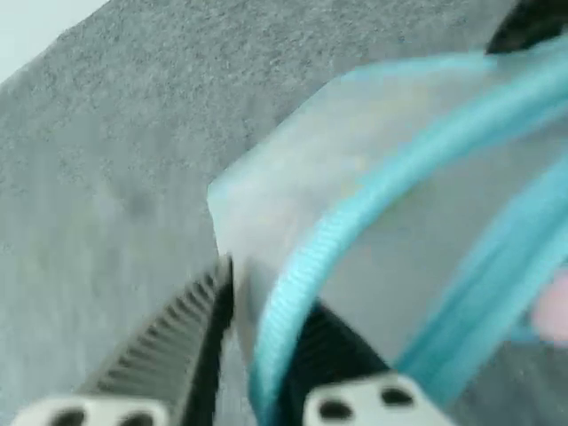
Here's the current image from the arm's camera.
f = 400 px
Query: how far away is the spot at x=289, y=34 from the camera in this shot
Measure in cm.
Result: 33.8
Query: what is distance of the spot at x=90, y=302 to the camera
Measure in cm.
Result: 30.3
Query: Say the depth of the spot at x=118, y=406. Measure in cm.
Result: 7.1
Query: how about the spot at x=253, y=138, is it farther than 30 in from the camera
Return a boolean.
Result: False
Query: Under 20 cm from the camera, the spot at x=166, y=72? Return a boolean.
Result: False
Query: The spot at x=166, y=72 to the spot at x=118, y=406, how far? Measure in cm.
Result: 34.8
